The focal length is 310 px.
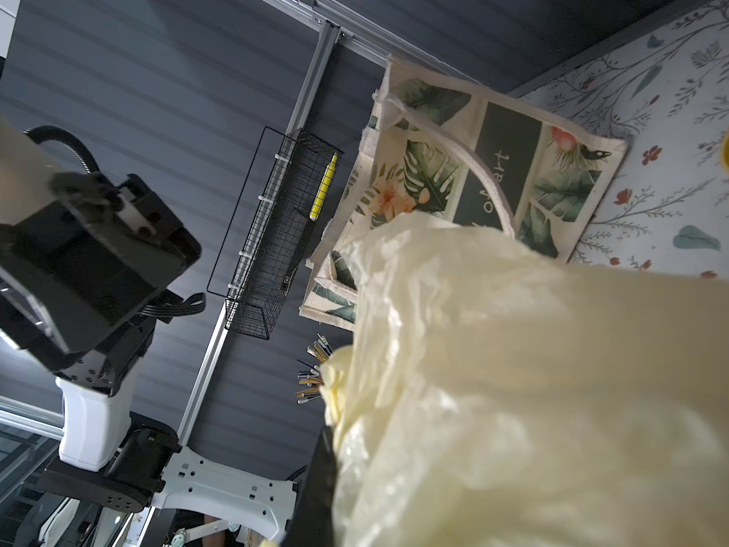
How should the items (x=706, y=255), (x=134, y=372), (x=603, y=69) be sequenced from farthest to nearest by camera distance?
(x=603, y=69) > (x=134, y=372) > (x=706, y=255)

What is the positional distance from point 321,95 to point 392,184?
1.566ft

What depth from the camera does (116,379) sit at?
27.0 cm

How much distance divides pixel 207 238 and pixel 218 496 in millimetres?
468

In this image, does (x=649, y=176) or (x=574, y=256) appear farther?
(x=574, y=256)

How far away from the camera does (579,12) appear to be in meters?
0.441

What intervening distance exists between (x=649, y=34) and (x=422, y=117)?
0.296 metres

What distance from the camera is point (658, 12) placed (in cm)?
38.7

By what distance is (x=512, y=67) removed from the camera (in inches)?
23.49

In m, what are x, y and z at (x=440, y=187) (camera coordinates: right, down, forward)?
(0.076, -0.083, 0.326)

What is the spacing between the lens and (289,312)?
74.8 cm

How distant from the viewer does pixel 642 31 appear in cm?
39.3

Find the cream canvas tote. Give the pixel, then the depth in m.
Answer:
(465,152), 0.291 m

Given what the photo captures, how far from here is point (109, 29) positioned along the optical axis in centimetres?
57.2

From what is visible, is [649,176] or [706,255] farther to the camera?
[649,176]

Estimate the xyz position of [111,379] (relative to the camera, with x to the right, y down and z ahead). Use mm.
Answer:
(-226, 89, 265)

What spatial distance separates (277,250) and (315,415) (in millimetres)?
412

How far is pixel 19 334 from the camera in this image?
159mm

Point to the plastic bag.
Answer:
(538, 380)
